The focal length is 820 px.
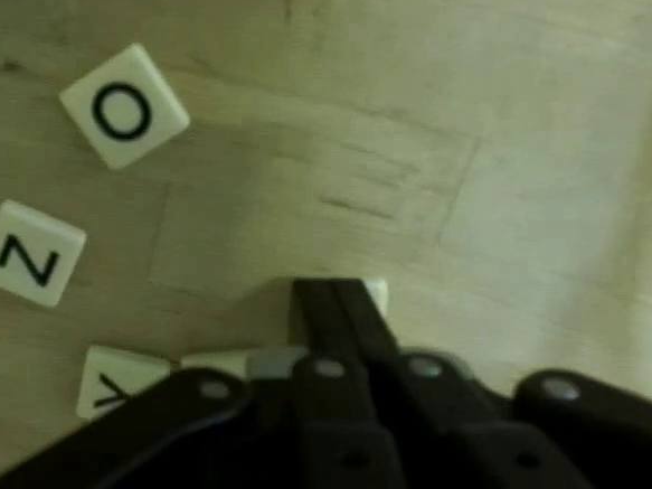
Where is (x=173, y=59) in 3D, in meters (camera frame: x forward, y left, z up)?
(0.153, 0.029, 0.035)

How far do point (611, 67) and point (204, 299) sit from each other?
90 mm

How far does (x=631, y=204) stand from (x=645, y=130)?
1.5 cm

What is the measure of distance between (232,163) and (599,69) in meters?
0.070

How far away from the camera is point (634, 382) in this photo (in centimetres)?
19.5

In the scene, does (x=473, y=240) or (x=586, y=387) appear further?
(x=473, y=240)

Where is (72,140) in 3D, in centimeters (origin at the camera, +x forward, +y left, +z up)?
(15.7, 5.0, 2.1)

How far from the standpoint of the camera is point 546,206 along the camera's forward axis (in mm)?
174

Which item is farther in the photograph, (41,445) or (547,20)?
(41,445)

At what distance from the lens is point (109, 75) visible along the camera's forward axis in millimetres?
149

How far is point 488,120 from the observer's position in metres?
0.165

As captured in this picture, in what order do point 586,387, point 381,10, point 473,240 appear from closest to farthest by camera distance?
1. point 586,387
2. point 381,10
3. point 473,240

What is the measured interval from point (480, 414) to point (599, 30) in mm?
80

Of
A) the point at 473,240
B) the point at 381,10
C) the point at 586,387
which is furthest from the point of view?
the point at 473,240

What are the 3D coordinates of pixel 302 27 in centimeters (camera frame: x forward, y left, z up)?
(15.3, 0.5, 4.0)

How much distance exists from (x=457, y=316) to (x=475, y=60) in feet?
0.180

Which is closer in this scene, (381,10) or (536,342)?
(381,10)

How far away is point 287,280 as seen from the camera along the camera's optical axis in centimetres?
17.6

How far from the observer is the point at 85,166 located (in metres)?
0.160

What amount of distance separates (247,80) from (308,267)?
0.042m

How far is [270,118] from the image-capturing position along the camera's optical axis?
16.0 centimetres

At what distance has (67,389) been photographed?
0.600ft

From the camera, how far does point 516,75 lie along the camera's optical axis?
162 millimetres
